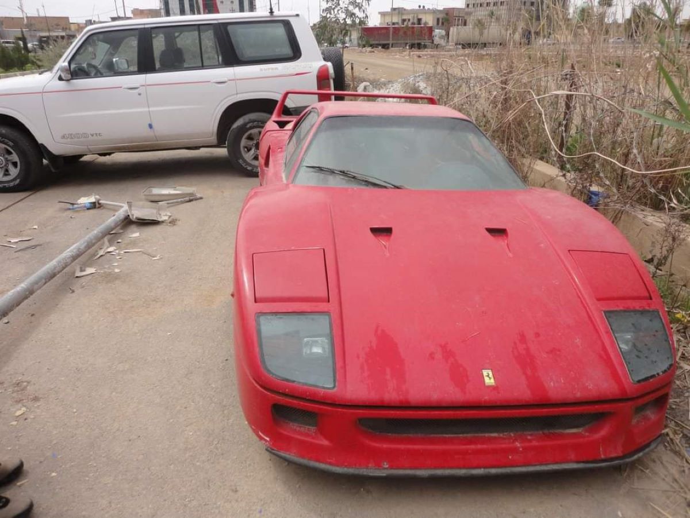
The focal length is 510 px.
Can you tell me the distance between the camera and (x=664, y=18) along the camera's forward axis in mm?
4062

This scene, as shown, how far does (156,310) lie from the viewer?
323 centimetres

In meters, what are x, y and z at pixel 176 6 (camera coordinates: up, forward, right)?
(17.53, 35.62, -11.73)

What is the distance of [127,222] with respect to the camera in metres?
4.82

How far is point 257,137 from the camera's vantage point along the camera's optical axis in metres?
6.30

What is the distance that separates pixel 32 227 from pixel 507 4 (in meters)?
5.52

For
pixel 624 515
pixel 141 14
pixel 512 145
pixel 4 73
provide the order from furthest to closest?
pixel 141 14, pixel 4 73, pixel 512 145, pixel 624 515

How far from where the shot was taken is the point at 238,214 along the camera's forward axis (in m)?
5.11

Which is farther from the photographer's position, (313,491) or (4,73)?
(4,73)

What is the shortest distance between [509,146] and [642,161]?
70.9 inches

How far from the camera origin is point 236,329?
2006mm

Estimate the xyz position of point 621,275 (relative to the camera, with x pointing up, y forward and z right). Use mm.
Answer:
(-70, 2119, 1142)

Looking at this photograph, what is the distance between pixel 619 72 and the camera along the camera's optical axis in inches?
169

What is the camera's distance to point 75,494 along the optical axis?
6.15ft

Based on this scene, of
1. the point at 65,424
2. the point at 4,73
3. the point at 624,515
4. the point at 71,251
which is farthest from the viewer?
the point at 4,73

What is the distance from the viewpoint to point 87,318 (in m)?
3.13

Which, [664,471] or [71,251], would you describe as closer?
[664,471]

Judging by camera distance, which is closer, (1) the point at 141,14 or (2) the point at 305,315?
(2) the point at 305,315

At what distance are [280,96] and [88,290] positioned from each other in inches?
141

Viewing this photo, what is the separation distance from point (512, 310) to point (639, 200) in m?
2.52

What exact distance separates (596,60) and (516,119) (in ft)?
2.97

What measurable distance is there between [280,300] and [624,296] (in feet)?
4.42

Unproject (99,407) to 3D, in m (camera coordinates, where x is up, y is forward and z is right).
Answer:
(-0.68, 2.34, -1.12)
